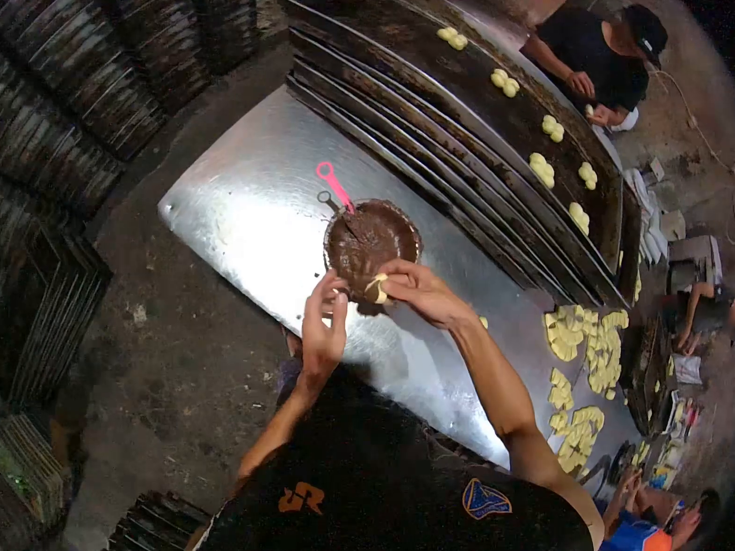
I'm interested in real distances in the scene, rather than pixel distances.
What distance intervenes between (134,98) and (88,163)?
0.438m

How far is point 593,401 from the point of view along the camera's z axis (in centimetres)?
70.6

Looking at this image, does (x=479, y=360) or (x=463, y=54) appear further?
(x=463, y=54)

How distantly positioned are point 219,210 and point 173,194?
0.125 m

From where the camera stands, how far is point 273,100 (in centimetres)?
57.7

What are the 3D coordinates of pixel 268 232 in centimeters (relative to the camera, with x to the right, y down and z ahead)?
(-19.2, -8.5, 53.5)

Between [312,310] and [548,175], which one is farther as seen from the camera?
[548,175]

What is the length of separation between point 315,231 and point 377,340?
24.9cm

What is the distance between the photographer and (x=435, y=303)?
0.416 meters

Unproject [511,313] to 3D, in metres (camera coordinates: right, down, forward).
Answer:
(0.363, 0.092, 0.655)

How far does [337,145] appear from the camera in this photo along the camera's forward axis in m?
0.597

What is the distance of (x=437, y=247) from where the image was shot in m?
0.626

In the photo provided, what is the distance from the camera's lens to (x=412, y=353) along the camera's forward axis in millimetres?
577

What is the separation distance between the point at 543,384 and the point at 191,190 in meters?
1.012

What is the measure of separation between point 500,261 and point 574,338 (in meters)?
0.398

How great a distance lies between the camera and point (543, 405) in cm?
65.8

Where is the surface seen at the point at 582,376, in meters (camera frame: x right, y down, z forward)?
(0.714, 0.318, 0.708)

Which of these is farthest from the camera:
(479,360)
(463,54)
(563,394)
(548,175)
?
(563,394)

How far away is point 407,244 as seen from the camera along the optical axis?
1.826 ft

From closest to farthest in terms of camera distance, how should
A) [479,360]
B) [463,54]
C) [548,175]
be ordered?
[479,360], [548,175], [463,54]

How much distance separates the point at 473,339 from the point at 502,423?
0.488 feet

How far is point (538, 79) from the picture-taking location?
0.495m

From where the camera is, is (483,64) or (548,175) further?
(483,64)
